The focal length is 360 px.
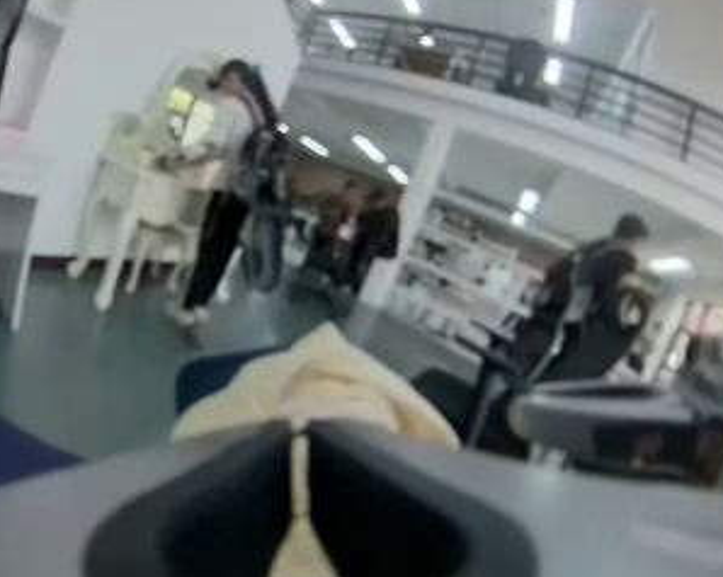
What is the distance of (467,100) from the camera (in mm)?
3551

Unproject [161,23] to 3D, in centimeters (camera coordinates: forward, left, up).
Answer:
(143.0, 101.9, 140.4)

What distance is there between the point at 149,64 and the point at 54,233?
108.1cm

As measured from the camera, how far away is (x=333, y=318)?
10.787 feet

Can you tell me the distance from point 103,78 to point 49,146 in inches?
17.24

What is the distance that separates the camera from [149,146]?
1714 millimetres

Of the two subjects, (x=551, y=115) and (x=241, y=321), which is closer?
(x=241, y=321)

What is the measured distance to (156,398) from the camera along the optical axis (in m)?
1.283

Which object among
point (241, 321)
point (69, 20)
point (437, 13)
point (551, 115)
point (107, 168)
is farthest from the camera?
point (437, 13)

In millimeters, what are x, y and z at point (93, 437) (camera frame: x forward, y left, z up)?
(961, 838, -516)

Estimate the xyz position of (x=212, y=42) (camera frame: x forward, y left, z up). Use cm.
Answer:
(179.4, 87.3, 150.7)

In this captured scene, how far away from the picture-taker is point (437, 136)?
12.456ft

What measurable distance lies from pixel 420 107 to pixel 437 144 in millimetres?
477

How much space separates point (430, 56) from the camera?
3911mm

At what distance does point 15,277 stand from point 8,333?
0.230m

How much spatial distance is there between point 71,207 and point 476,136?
12.762ft

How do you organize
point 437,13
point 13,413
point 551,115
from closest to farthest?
point 13,413 < point 551,115 < point 437,13

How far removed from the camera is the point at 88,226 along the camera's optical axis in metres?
1.622

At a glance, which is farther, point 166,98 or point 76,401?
point 166,98

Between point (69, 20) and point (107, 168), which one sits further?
point (107, 168)

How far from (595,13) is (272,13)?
5259 millimetres

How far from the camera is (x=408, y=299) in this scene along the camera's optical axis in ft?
16.047

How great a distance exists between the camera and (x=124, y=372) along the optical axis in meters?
1.300
